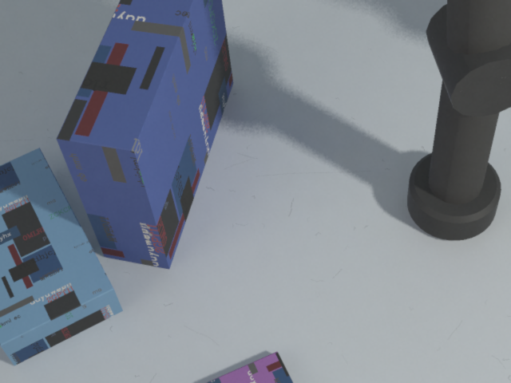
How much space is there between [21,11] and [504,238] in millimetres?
542

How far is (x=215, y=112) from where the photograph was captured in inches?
33.03

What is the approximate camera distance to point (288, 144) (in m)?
0.842

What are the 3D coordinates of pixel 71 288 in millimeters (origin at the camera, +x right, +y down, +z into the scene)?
(-145, 76, 729)

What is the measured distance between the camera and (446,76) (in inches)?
24.61

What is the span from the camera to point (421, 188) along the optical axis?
0.763 metres

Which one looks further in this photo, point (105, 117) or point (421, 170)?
point (421, 170)

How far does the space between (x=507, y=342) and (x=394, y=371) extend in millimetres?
92

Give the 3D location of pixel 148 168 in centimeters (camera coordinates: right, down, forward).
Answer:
(-7.8, -1.7, 67.8)

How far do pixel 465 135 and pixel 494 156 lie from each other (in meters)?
0.152

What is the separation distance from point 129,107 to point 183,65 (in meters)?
0.076

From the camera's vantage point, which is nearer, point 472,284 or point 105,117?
point 105,117

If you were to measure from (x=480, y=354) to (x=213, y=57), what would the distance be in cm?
33.2

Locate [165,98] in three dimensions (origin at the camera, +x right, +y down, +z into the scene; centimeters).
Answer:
(-6.7, -6.9, 69.0)

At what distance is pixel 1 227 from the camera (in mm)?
767

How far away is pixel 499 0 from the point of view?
0.566m

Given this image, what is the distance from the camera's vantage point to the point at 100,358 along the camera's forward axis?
73.6 cm

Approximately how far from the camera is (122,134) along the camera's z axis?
0.649 metres

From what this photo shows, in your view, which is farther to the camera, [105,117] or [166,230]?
[166,230]

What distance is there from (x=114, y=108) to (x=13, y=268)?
0.566 feet

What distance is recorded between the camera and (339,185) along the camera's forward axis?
2.668ft
